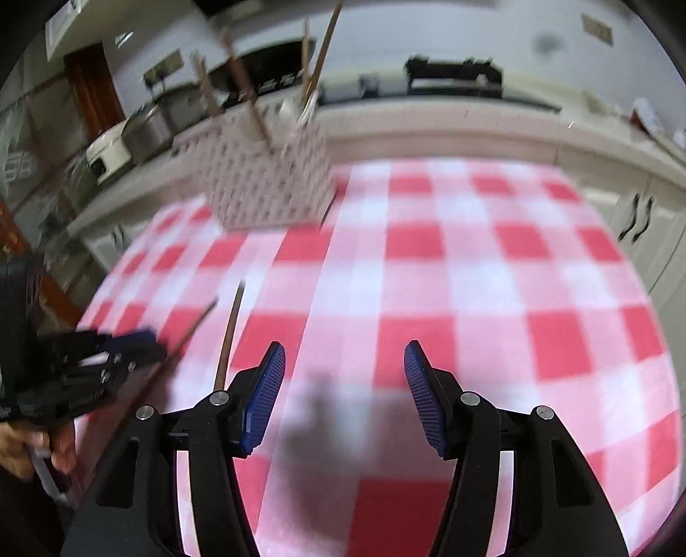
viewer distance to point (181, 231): 38.0 centimeters
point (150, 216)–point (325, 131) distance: 52.8 centimeters
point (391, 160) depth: 37.3 centimeters
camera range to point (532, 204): 25.1 centimeters
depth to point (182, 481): 12.4 centimeters
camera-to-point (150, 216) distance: 54.4 centimeters
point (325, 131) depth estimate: 33.3 centimeters
